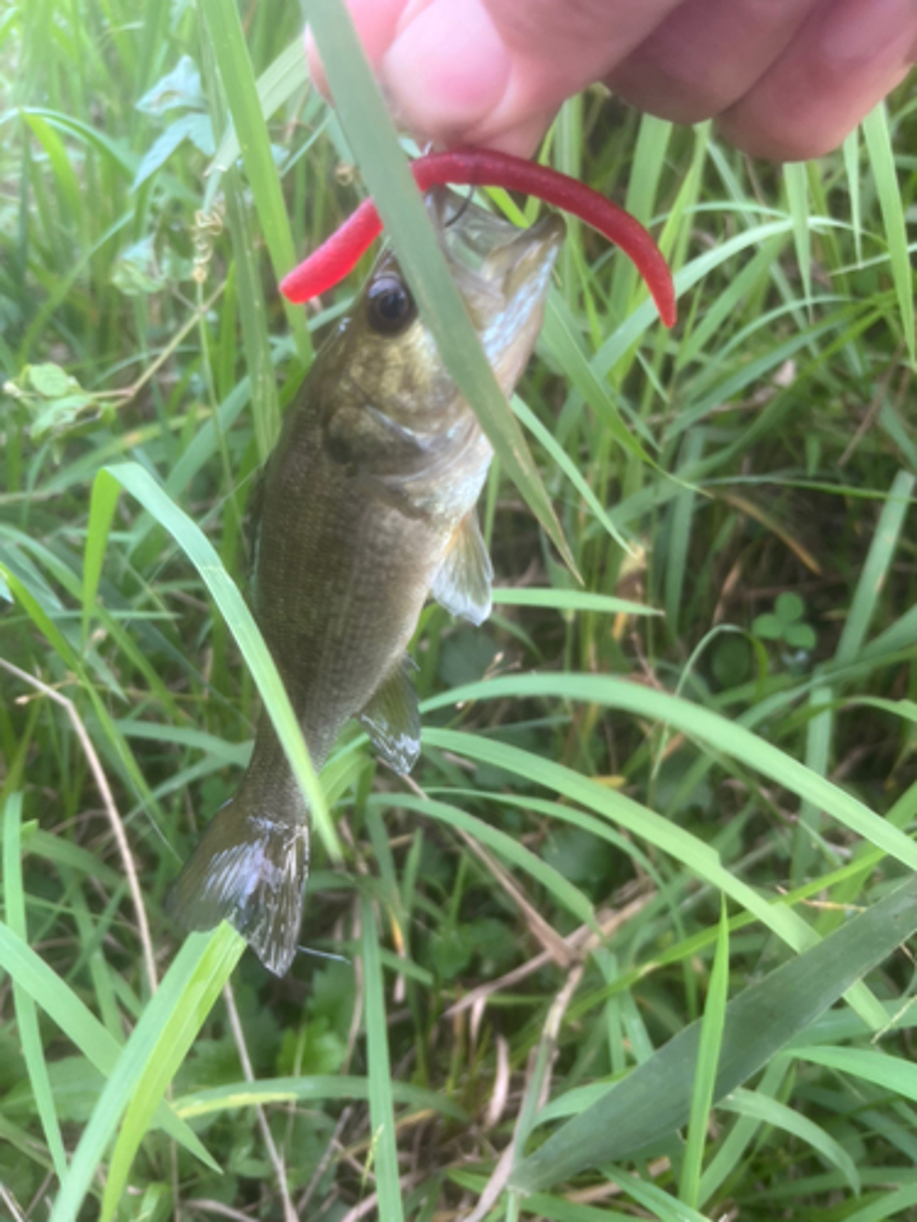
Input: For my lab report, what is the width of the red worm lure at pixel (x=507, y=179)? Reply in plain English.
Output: Around 0.5 cm, I'd say.
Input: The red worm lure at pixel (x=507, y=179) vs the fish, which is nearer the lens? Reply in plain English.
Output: It's the red worm lure.
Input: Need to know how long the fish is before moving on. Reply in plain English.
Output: Estimated 12.7 cm.
